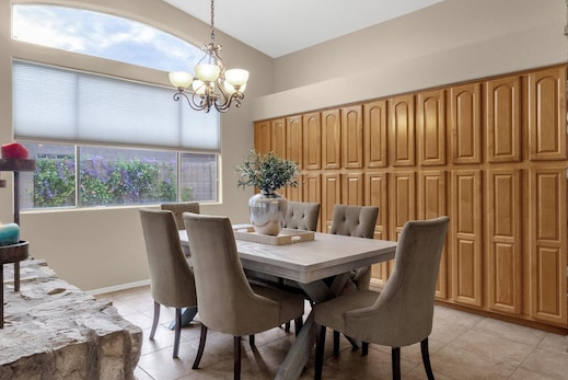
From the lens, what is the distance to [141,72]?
4437 mm

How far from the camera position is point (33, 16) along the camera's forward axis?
12.3 ft

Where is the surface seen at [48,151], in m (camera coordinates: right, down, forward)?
(-2.48, -0.40, 3.86)

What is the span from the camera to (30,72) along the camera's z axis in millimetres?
3684

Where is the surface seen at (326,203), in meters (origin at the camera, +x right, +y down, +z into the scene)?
(0.53, 0.16, 4.67)

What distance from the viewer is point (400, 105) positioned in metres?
3.98

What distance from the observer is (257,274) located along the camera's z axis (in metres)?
3.22

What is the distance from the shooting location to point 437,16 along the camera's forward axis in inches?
161

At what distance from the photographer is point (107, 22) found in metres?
4.24

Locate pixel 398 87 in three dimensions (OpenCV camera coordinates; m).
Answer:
(1.20, -1.08, 3.94)

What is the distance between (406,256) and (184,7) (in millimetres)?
4205

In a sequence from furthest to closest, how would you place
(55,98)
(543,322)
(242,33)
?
(242,33) > (55,98) > (543,322)

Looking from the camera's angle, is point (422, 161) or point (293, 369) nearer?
point (293, 369)

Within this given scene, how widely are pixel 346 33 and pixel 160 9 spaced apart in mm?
2361

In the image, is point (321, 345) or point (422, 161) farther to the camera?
point (422, 161)

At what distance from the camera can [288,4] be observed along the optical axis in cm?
439

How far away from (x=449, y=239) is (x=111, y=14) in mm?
4418

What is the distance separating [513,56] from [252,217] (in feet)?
8.51

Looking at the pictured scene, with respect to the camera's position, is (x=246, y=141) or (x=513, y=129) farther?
(x=246, y=141)

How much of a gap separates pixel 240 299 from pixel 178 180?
3.04 metres

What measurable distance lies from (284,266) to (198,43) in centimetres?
382

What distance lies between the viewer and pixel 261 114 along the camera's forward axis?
543 centimetres

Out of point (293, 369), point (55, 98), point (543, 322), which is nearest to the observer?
point (293, 369)
